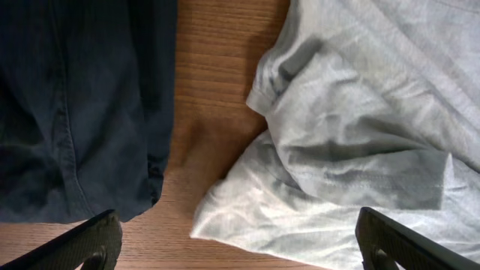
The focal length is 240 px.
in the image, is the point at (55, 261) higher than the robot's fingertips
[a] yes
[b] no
[b] no

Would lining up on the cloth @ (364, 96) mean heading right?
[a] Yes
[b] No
[a] Yes

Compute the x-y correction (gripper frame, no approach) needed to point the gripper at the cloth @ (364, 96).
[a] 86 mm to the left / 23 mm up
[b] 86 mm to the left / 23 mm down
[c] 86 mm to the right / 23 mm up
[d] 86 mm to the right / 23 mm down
[c] 86 mm to the right / 23 mm up

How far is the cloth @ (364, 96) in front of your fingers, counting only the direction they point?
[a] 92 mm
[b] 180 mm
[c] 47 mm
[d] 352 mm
[a] 92 mm

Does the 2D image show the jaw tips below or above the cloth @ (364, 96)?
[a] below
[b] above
[a] below

